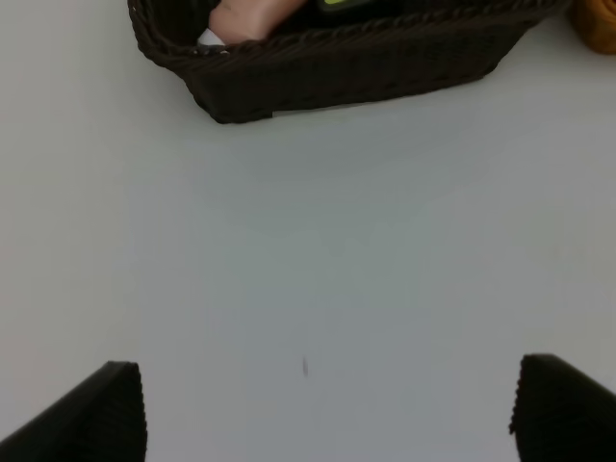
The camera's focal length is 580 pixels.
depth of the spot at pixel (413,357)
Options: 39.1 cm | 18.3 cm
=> 39.1 cm
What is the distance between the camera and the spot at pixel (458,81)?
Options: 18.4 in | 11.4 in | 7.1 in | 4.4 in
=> 18.4 in
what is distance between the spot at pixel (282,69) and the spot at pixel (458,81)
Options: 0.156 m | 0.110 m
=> 0.156 m
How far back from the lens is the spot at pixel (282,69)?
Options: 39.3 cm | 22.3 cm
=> 39.3 cm
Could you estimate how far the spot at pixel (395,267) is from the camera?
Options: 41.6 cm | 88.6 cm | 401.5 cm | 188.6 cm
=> 41.6 cm
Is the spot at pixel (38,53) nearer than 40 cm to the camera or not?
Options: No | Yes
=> No
